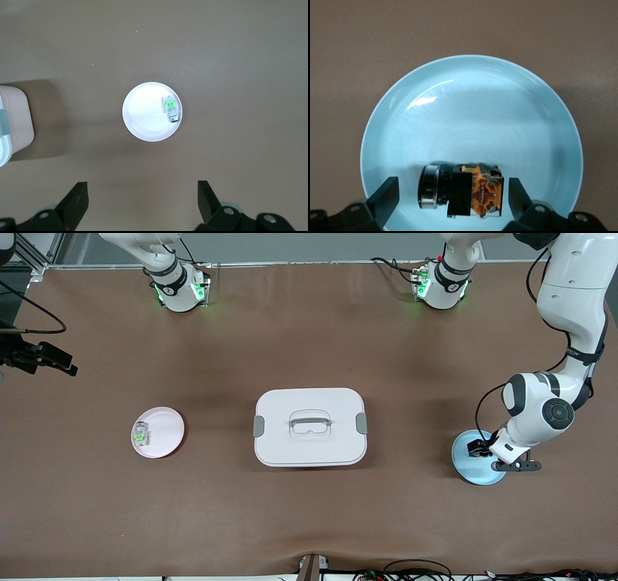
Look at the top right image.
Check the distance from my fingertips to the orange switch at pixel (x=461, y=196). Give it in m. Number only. 0.021
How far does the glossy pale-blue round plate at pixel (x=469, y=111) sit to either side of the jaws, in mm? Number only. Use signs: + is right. +13
